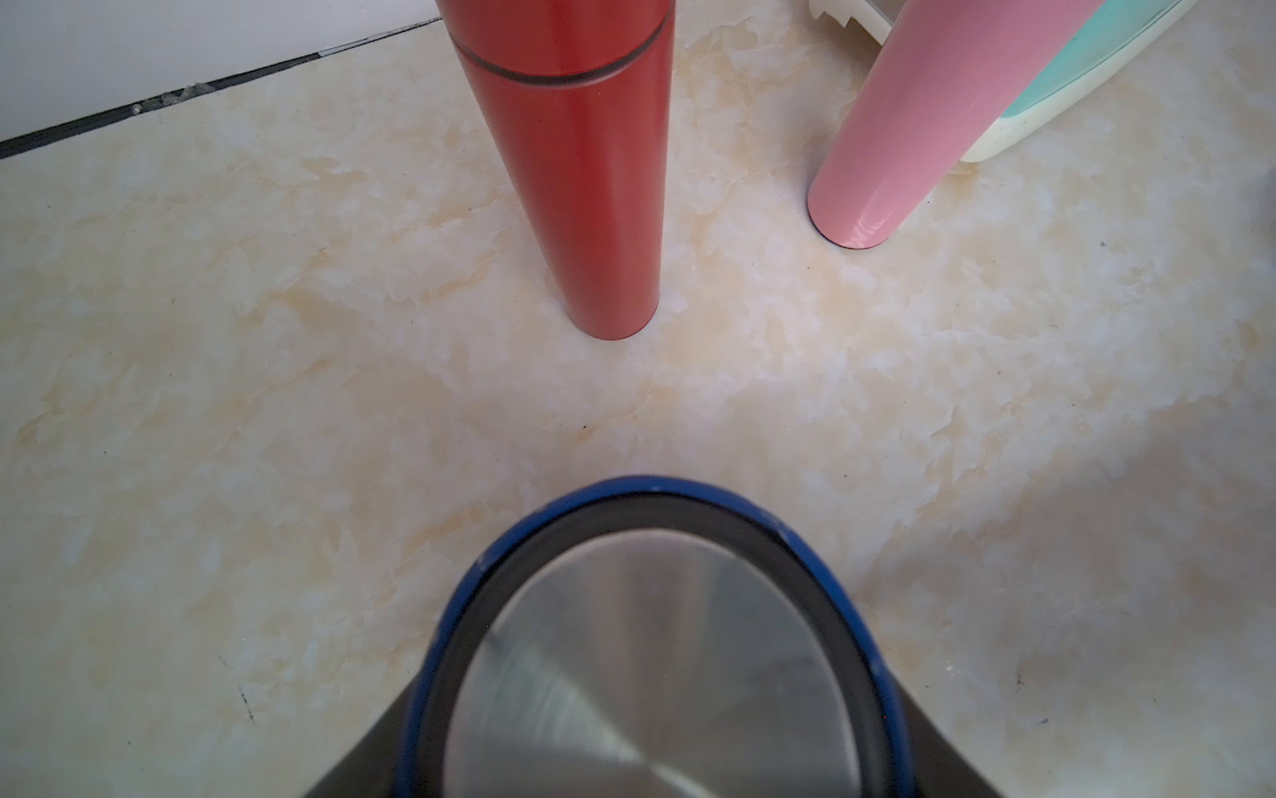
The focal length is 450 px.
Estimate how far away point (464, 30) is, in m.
0.102
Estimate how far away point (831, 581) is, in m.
0.069
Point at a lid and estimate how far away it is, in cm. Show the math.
Location: (533, 37)
Endpoints: (453, 38), (650, 38)
Size in the image = 650 - 453 = 197 px
Real size: about 4.7 cm
Distance from the camera = focal length * real size / size in the image = 450 * 4.7 / 197 = 10.7 cm
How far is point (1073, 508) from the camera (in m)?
0.267
